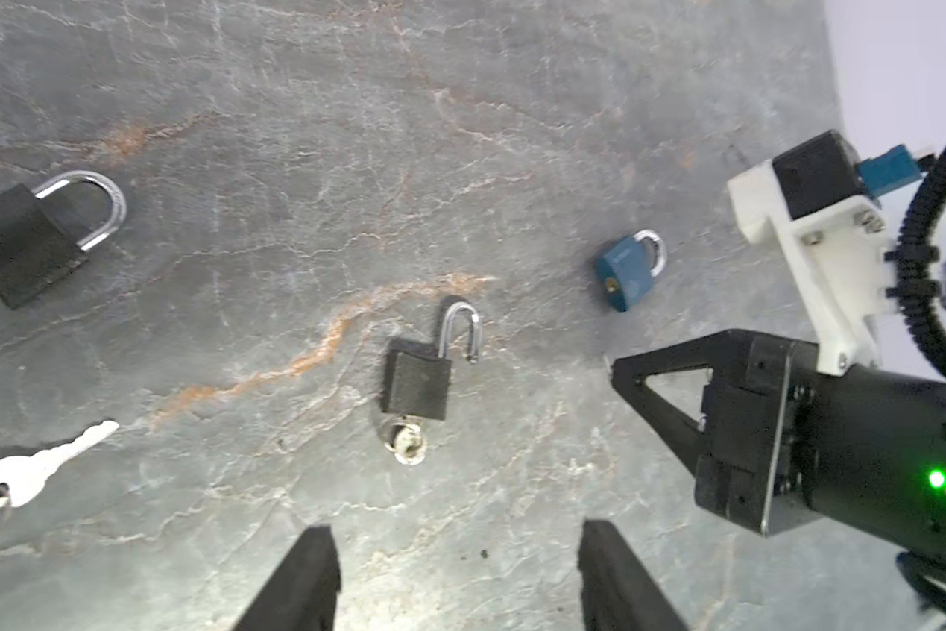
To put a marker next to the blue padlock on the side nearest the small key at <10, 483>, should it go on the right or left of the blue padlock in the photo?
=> Left
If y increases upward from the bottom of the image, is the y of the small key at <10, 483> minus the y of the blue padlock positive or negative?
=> Negative
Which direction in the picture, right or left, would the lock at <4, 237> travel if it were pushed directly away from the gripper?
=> Left
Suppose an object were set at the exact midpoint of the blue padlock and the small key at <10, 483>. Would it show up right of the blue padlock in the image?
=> No
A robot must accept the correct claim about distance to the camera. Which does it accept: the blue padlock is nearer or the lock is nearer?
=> The lock is nearer
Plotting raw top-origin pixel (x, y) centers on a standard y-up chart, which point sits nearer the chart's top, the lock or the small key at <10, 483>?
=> The small key
